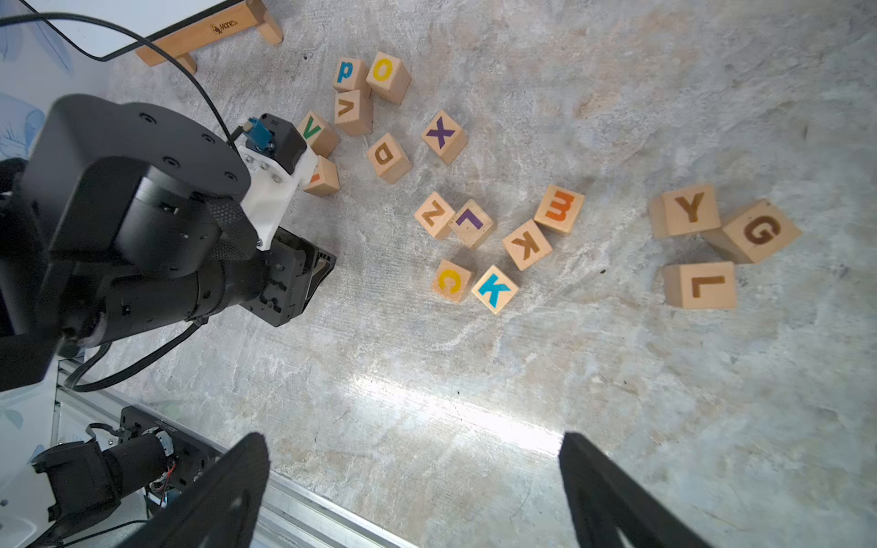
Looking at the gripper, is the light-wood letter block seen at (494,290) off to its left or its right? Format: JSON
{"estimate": "right"}
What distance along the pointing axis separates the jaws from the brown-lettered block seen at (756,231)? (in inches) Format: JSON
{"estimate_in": 5.3}
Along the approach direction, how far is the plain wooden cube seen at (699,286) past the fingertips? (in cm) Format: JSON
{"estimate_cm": 12.8}
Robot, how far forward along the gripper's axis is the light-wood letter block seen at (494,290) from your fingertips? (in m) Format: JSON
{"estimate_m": 0.168}
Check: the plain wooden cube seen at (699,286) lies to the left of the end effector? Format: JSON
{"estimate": false}
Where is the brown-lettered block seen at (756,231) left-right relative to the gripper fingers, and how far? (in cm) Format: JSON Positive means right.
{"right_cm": 22.4}
